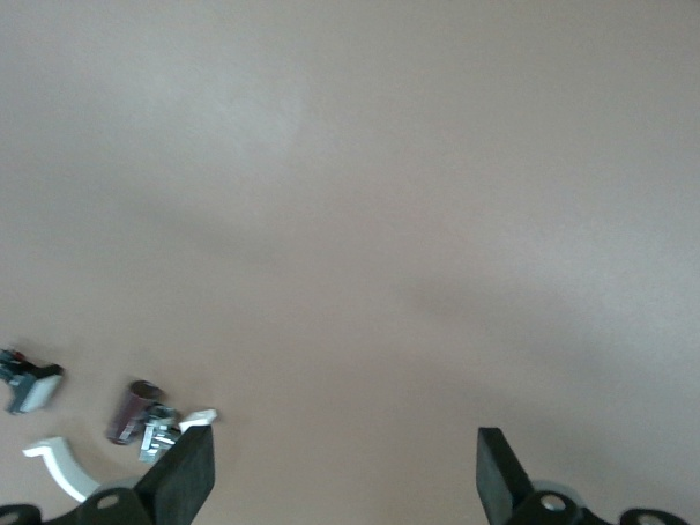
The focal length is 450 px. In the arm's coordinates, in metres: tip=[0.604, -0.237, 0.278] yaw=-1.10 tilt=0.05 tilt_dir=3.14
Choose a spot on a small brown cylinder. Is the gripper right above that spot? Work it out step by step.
Small brown cylinder: pixel (136, 409)
Spot straight below the gripper: (369, 307)
Gap right in the image ≈ -0.235 m
Gap up in the image ≈ -0.097 m
Image right, in the arm's axes = (cos(yaw), sin(yaw)) = (cos(-1.10), sin(-1.10)) = (0.454, -0.891)
Image up, in the arm's axes = (-sin(yaw), cos(yaw)) = (0.891, 0.454)
Move = gap right × image right + gap up × image up = -0.235 × (0.454, -0.891) + (-0.097) × (0.891, 0.454) = (-0.193, 0.165) m
Target = tip + move = (0.604, -0.237) + (-0.193, 0.165) = (0.411, -0.072) m
Distance to move = √((-0.193)² + 0.165²) = 0.254 m
Lined up (within 0.02 m)? 0.254 ≥ 0.02, so no
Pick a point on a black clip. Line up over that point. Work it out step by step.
Black clip: pixel (29, 383)
Spot straight below the gripper: (369, 307)
Gap right in the image ≈ -0.339 m
Gap up in the image ≈ -0.069 m
Image right, in the arm's axes = (cos(yaw), sin(yaw)) = (cos(-1.10), sin(-1.10)) = (0.454, -0.891)
Image up, in the arm's axes = (-sin(yaw), cos(yaw)) = (0.891, 0.454)
Move = gap right × image right + gap up × image up = -0.339 × (0.454, -0.891) + (-0.069) × (0.891, 0.454) = (-0.215, 0.271) m
Target = tip + move = (0.604, -0.237) + (-0.215, 0.271) = (0.389, 0.034) m
Distance to move = √((-0.215)² + 0.271²) = 0.346 m
Lined up before the move (within 0.02 m)? 0.346 ≥ 0.02, so no
